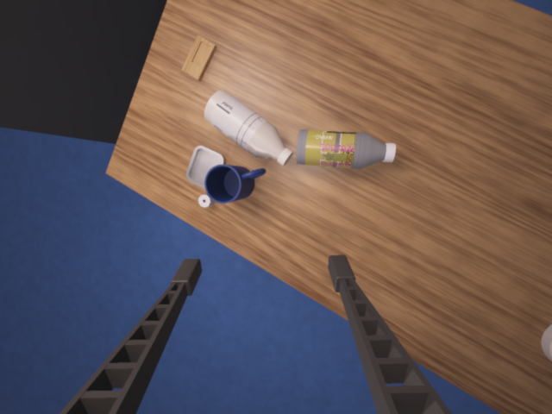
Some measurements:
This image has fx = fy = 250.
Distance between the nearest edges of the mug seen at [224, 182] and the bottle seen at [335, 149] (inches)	2
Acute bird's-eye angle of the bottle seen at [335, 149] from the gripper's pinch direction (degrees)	7
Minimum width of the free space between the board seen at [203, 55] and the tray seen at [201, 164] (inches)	5
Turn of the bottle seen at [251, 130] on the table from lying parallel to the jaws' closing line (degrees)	38
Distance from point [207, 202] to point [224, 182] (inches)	2
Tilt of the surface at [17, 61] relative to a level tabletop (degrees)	90
